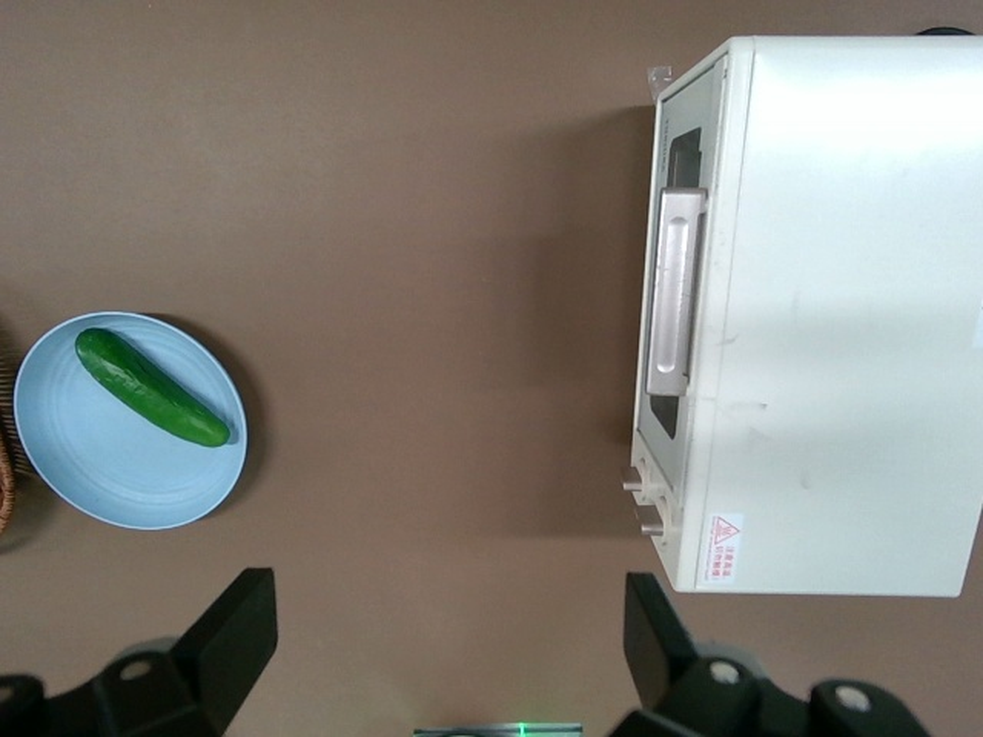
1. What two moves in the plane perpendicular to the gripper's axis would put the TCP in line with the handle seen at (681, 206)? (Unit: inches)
Shift 4.8 inches to the right and 4.9 inches up.
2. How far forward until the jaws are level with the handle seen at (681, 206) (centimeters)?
Looks like 22.6 centimeters.
